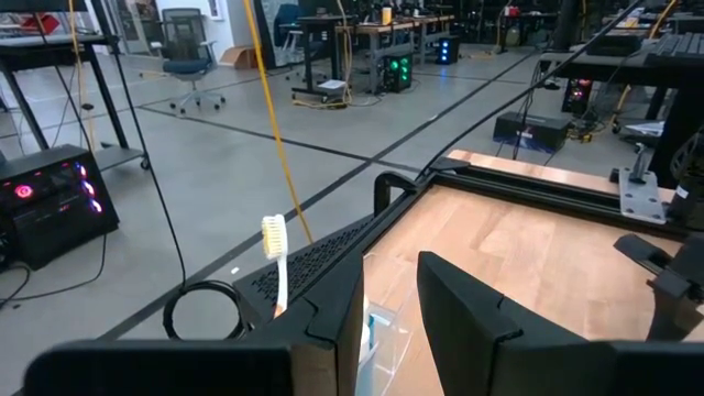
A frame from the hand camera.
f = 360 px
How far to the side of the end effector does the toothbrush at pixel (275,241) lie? left by 7 cm
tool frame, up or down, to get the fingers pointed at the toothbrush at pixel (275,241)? down
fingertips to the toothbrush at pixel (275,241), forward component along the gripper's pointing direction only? approximately 13 cm
